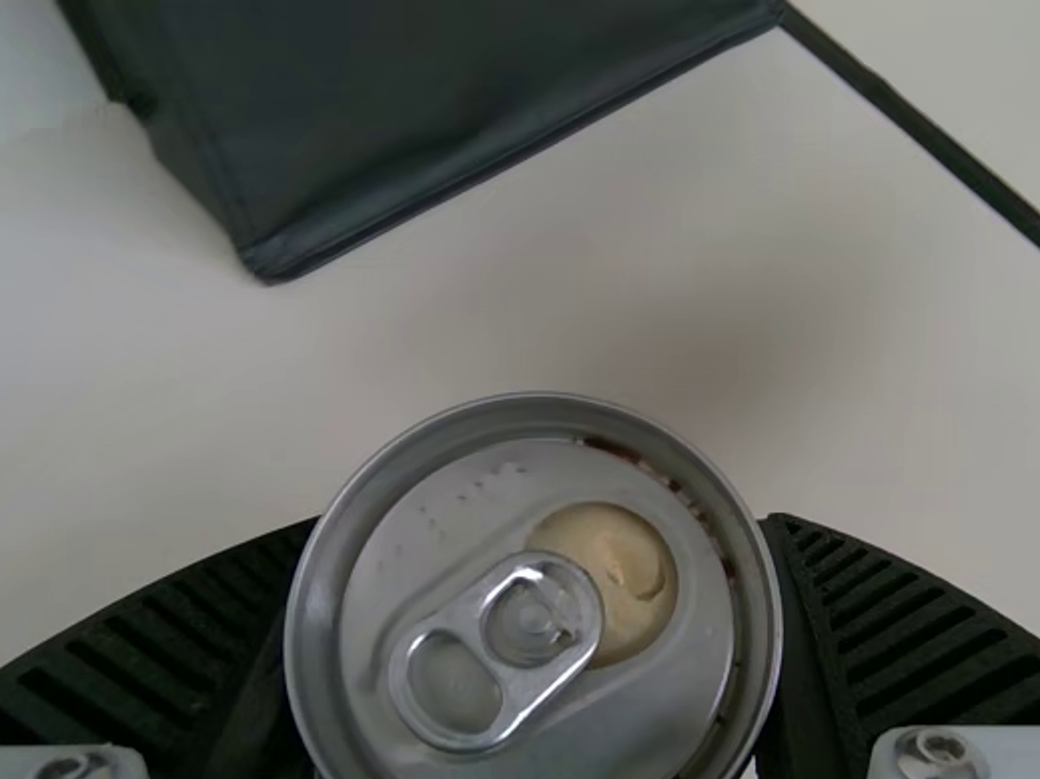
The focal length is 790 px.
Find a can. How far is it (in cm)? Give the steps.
Location: (534, 609)
Opposite edges: (312, 539), (752, 742)
Size in pixels = sqrt((752 - 312)^2 + (742 - 539)^2) = 485 px
Physical size: about 5.9 cm
Depth = focal length * physical size / size in pixels = 790 * 5.9 / 485 = 9.6 cm
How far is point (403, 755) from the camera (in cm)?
9.0
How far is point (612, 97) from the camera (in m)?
0.347
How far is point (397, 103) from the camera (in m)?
0.288
